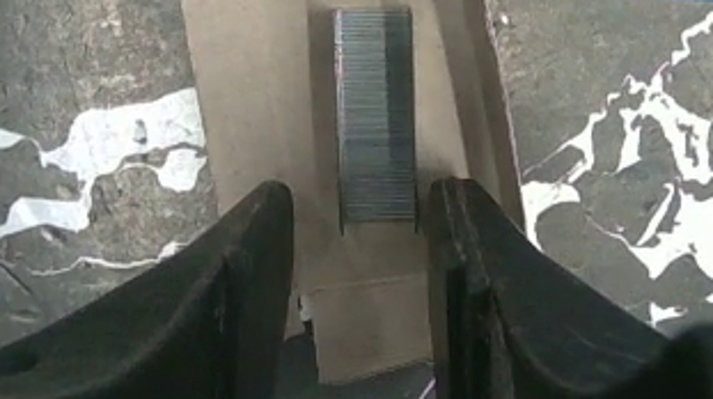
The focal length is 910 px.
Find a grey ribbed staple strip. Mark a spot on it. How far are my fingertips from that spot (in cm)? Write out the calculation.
Where the fingertips would meet: at (360, 195), depth ≈ 14.9 cm
Grey ribbed staple strip: at (374, 136), depth ≈ 15.0 cm
Ahead = object depth - fingertip depth = 15.0 - 14.9 = 0.1 cm
Right of the fingertips ≈ 0.2 cm
Down from the fingertips ≈ -1.0 cm
Straight-line distance = √(ahead² + right² + down²) = √(0.1² + 0.2² + (-1.0)²) = 1.0 cm
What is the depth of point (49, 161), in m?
0.15
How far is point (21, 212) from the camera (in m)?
0.15
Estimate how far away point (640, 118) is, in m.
0.15
